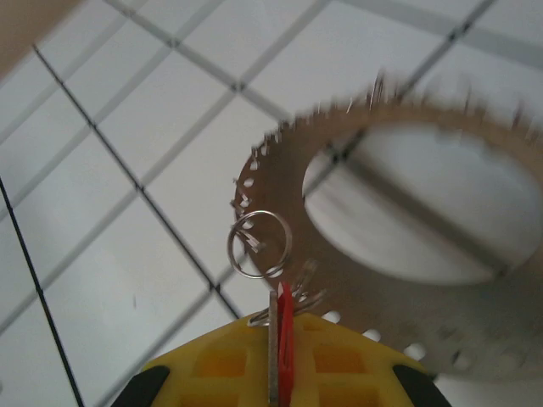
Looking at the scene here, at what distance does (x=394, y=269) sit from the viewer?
6.01 inches

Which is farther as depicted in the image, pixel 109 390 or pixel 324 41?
pixel 324 41

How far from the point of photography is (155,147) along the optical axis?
0.807ft

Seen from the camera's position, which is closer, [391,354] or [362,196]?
[391,354]

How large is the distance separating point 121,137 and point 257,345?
24.2cm

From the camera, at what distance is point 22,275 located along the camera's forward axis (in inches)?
9.66

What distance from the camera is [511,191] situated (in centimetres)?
14.7

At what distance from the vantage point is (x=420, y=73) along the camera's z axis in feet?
0.616

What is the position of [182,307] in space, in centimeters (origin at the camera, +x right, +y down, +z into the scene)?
(-4.9, 5.6, 18.6)

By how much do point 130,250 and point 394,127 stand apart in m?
0.176

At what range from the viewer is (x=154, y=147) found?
247 mm

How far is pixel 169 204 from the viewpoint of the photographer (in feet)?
0.719

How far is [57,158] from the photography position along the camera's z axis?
0.947 ft

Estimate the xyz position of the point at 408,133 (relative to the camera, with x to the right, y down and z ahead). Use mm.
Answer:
(73, -39, 176)

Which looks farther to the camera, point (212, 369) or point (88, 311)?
point (88, 311)

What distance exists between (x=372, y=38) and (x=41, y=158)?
0.955 ft

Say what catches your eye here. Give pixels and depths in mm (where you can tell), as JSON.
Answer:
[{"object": "key", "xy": [286, 309], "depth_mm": 72}, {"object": "keyring", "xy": [289, 243]}, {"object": "small silver split ring", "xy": [259, 244]}]

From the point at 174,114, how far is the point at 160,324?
5.99 inches
